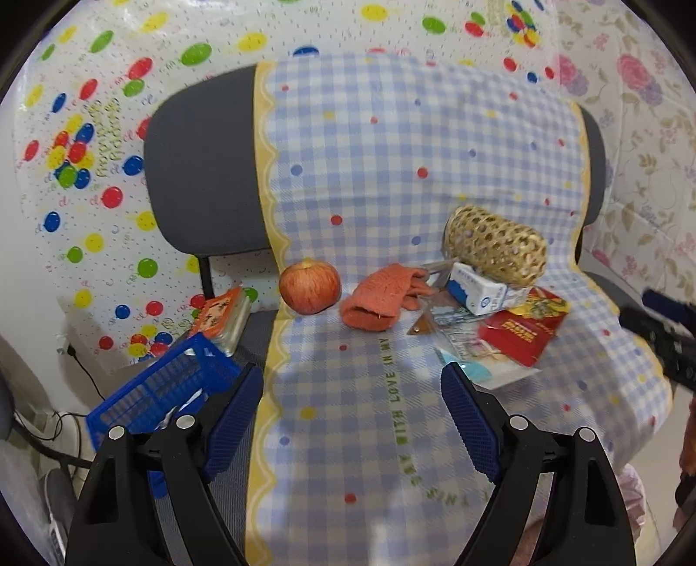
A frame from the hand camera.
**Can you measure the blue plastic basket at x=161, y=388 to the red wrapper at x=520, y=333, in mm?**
401 millimeters

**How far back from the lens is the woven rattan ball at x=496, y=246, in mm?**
277 millimeters

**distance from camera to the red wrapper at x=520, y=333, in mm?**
267 millimeters

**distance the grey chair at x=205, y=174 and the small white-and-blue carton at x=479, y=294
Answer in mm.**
377 millimeters

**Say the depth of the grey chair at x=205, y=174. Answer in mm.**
292 millimeters

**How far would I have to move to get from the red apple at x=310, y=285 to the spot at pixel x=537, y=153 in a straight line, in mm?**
421 millimeters

